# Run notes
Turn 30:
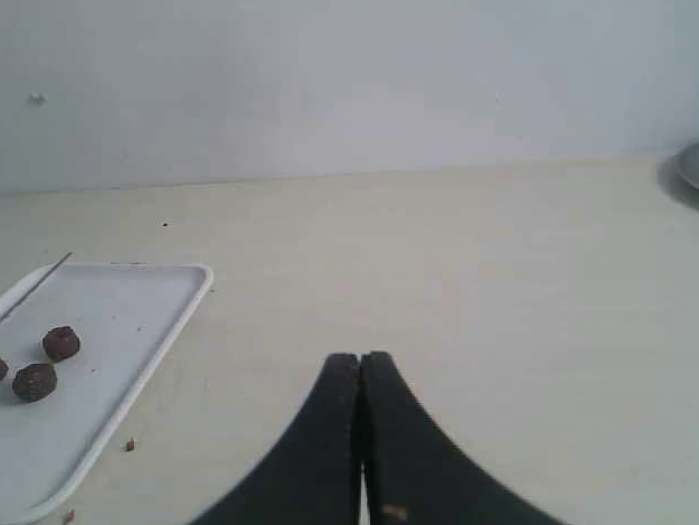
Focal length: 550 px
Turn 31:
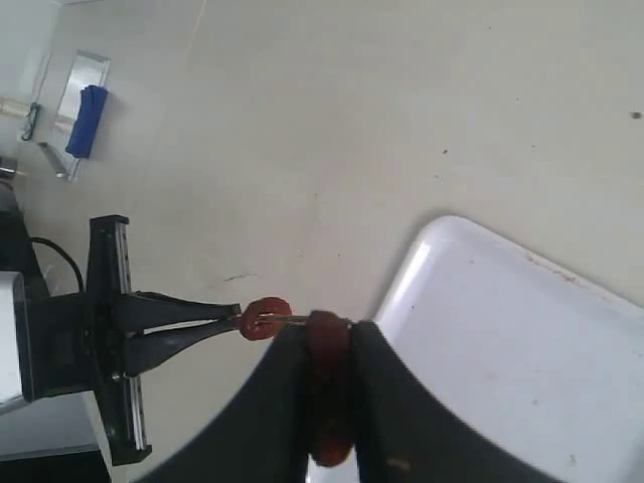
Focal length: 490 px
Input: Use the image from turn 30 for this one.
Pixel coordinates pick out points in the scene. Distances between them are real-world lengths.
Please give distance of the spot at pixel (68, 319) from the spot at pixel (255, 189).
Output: about 269 millimetres
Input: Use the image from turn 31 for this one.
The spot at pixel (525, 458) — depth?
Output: about 282 millimetres
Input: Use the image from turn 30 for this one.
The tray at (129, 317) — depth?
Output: about 469 millimetres
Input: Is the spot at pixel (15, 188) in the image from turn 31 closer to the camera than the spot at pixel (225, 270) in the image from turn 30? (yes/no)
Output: no
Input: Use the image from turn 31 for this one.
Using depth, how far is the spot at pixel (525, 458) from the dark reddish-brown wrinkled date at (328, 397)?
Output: about 237 millimetres
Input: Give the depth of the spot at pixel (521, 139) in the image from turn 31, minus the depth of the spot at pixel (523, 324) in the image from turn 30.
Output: -85 millimetres
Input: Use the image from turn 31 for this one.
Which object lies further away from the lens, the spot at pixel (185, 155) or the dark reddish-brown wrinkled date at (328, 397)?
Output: the spot at pixel (185, 155)
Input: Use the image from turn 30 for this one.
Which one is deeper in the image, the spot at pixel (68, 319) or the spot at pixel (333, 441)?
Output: the spot at pixel (68, 319)
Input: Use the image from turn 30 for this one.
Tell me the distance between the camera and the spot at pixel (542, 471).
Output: about 311 millimetres
